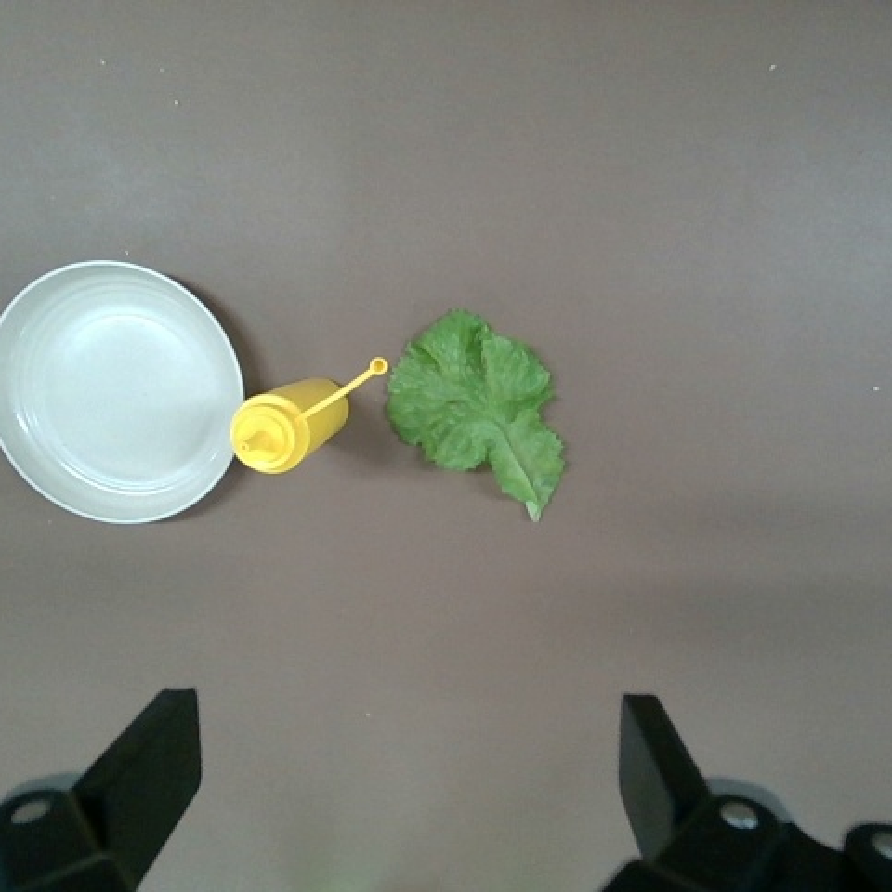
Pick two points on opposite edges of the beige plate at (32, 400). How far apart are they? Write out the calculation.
Physical span ≈ 19.8 cm
Opposite edges: (88, 517), (135, 265)
Apparent span = sqrt((135 - 88)^2 + (517 - 265)^2) = 256 px
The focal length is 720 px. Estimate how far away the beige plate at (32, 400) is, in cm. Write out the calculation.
Distance = focal length * physical span / apparent span = 720 * 19.8 / 256 = 55.7 cm
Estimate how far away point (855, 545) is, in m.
0.575
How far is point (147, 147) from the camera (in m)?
0.526
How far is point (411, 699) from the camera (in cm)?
60.6
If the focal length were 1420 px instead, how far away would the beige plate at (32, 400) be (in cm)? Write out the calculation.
Distance = focal length * physical span / apparent span = 1420 * 19.8 / 256 = 109.8 cm
